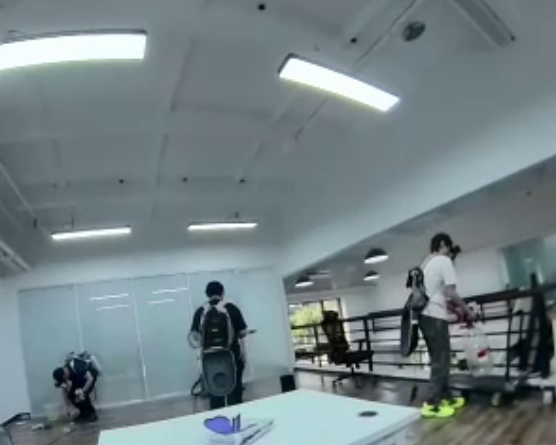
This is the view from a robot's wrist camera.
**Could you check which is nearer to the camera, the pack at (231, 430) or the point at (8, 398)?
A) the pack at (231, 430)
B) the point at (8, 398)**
A)

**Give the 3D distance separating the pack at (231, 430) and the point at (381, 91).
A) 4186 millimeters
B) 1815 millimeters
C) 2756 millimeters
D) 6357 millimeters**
C)

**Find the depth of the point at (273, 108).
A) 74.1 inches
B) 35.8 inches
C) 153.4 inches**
C)

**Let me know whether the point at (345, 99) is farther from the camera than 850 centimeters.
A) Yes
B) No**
B)

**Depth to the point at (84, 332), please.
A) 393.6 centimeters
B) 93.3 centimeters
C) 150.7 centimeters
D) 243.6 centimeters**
A)

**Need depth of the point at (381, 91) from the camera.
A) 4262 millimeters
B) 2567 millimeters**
B)

